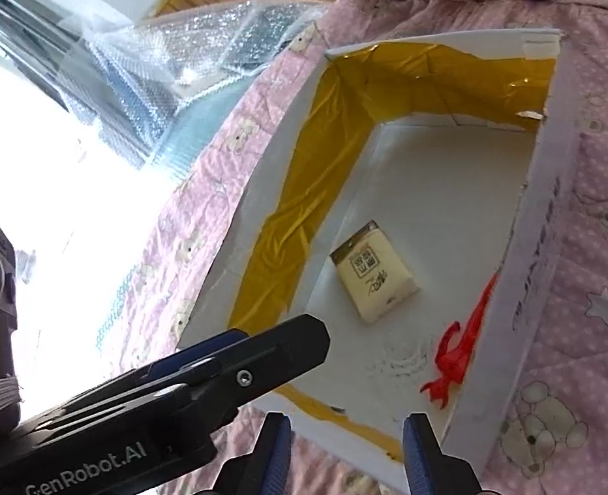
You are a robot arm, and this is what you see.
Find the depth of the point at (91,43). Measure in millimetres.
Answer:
884 mm.
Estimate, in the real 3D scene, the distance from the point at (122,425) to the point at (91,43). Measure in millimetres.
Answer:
1146 mm.
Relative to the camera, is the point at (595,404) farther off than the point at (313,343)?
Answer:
Yes.
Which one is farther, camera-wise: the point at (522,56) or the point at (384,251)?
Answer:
The point at (384,251).
